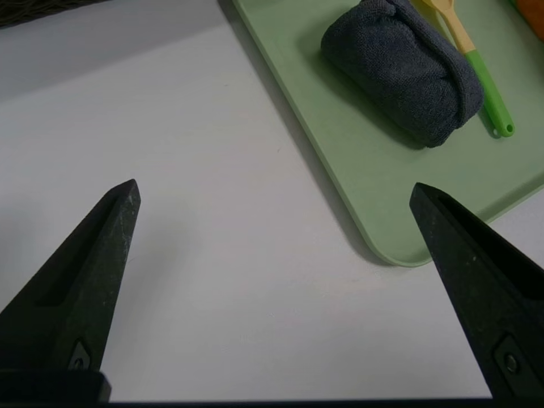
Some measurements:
The camera is separated from point 389,39 by 251 millimetres.
Of the pair point 506,195 and point 35,82, the one farther out is point 506,195.
Between point 494,29 and point 471,80, the one that lies farther from the camera is point 494,29.
Taking depth into account, point 10,152 and point 35,82 are 51 millimetres apart.
Looking through the camera, point 79,168 is about 228 millimetres away.
The distance from the camera to point 10,152 is 220 millimetres.
